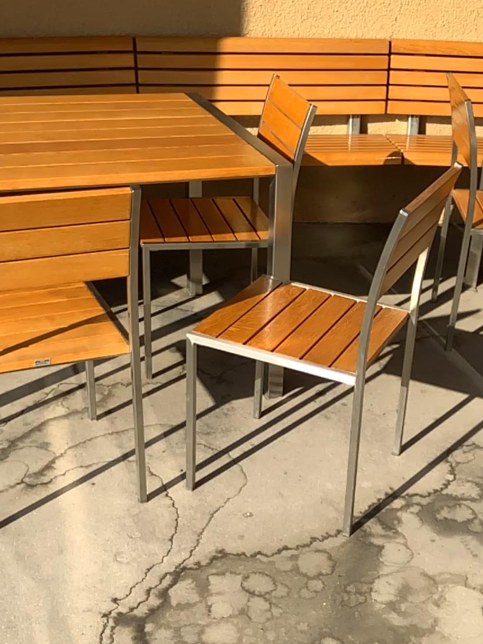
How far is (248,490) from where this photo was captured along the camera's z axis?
2.52 metres

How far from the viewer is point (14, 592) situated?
7.03 ft

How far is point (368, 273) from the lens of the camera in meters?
4.15

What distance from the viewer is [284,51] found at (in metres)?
4.15

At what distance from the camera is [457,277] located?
382cm

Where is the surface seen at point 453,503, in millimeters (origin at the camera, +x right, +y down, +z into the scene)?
(568, 487, 2492)

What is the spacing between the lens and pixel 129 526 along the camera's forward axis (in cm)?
237

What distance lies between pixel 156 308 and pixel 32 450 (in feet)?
2.99

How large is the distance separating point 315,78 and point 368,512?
7.60ft

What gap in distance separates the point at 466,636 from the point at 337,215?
102 inches

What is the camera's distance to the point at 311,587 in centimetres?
218

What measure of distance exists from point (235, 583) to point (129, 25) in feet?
8.54

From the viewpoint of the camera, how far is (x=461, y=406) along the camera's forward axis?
9.71 ft

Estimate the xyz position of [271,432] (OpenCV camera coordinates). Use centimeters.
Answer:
(9, 32, 277)

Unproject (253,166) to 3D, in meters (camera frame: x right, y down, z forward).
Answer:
(0.03, -0.42, 2.65)

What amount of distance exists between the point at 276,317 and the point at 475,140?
1.81 metres

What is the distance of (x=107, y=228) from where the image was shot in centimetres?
208
